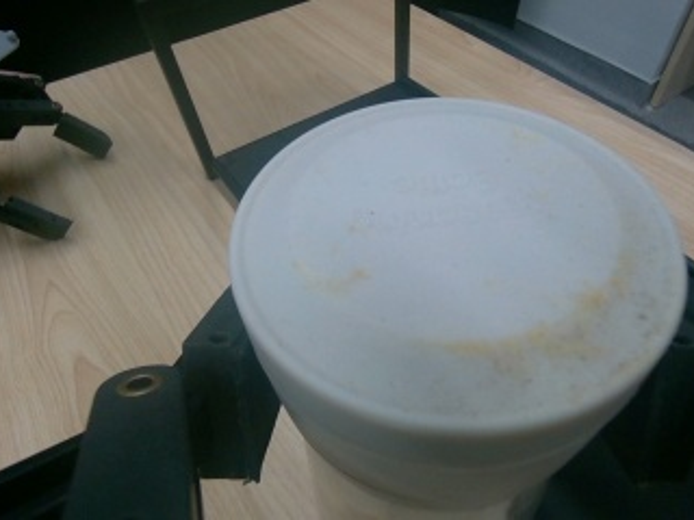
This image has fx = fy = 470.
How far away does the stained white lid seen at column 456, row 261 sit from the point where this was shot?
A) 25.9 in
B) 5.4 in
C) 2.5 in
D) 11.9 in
C)
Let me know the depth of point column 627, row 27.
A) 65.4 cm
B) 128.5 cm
B)
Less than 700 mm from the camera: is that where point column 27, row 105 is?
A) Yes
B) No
A)
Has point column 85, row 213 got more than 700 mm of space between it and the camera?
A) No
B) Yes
A)
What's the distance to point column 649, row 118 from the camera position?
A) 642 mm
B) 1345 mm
B)
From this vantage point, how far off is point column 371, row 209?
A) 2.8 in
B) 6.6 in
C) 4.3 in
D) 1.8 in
A)
